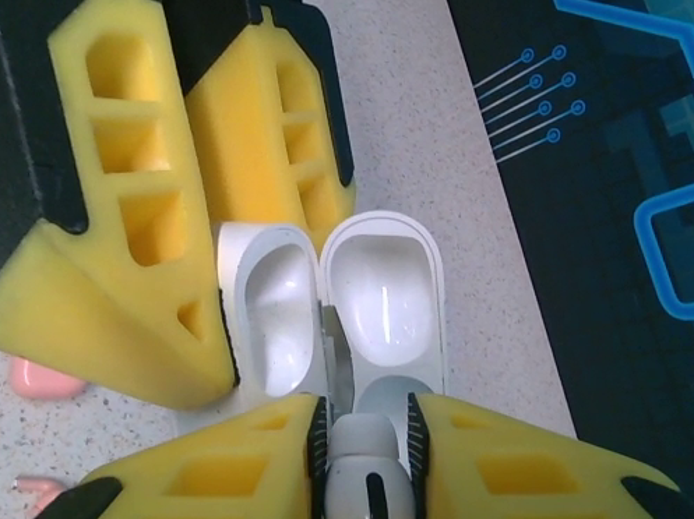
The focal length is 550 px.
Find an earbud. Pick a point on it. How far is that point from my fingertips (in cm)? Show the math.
Where the fingertips would meet: pixel (366, 420), depth ≈ 9.3 cm
Earbud: pixel (370, 501), depth ≈ 8.1 cm
Ahead = object depth - fingertip depth = 8.1 - 9.3 = -1.2 cm
Right of the fingertips ≈ 0.0 cm
Down from the fingertips ≈ 0.8 cm
Distance = √(ahead² + right² + down²) = √((-1.2)² + 0.0² + 0.8²) = 1.4 cm
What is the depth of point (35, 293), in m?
0.073
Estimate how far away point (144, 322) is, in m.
0.074
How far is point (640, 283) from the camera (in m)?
0.595
